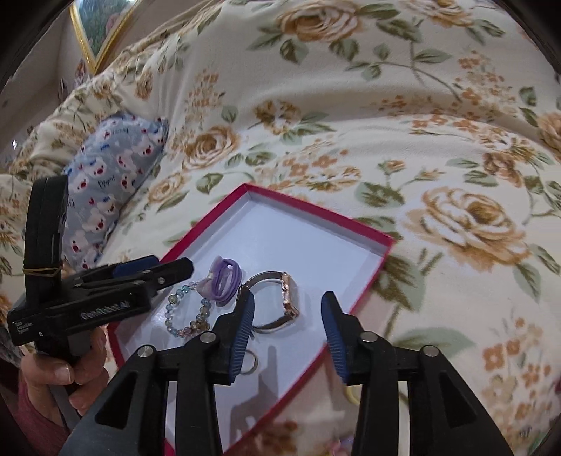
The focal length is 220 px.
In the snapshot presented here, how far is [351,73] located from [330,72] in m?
0.039

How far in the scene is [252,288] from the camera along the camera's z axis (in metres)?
0.203

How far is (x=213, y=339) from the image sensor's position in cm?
7.6

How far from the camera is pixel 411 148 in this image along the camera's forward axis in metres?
0.253

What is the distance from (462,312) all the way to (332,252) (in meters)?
0.137

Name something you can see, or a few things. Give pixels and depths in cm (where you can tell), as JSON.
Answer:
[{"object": "small metal ring", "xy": [250, 362]}, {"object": "rose-gold watch", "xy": [280, 298]}, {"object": "blue patterned pillow", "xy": [116, 175], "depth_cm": 44.3}]

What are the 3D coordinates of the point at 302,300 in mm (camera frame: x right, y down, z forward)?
(16, 53, 184)

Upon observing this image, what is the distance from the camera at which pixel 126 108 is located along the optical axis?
0.502 metres

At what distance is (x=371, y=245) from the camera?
0.630 feet

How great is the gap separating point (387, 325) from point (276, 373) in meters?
0.096

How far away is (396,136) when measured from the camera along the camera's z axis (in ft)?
0.909

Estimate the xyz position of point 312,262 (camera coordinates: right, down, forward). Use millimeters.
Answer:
(27, 21, 205)

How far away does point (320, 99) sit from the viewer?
1.102 ft

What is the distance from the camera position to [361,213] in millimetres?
225

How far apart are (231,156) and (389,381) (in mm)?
448

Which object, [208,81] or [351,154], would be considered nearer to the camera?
[351,154]

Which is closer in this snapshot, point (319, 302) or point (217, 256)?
point (319, 302)

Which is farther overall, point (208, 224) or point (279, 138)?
point (279, 138)
